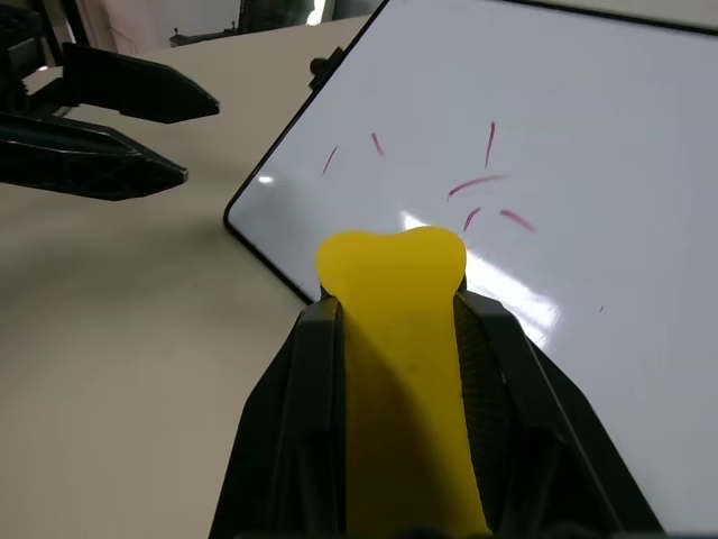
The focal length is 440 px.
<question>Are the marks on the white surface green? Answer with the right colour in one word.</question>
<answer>Red</answer>
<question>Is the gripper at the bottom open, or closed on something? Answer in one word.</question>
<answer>Closed</answer>
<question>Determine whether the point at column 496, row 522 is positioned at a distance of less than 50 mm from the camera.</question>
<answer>no</answer>
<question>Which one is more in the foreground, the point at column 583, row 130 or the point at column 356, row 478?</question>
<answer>The point at column 356, row 478 is closest.</answer>
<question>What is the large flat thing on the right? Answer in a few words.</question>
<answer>A whiteboard</answer>
